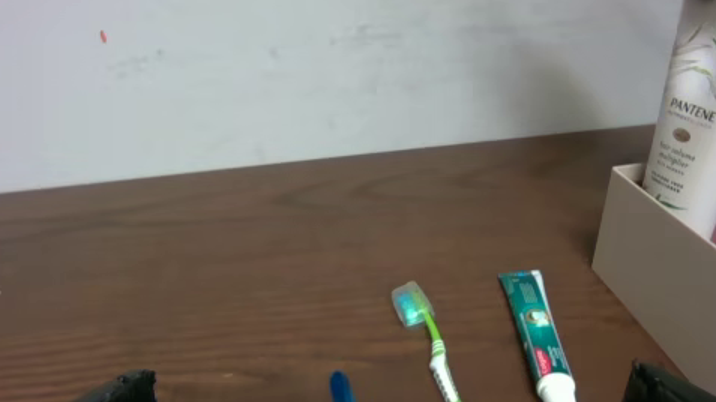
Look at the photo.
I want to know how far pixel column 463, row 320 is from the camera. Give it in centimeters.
Looks like 35.4 centimeters.
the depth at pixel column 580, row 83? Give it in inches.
24.3 inches, roughly.
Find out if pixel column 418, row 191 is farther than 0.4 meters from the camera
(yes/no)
yes
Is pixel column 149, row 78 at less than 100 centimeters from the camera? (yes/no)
yes
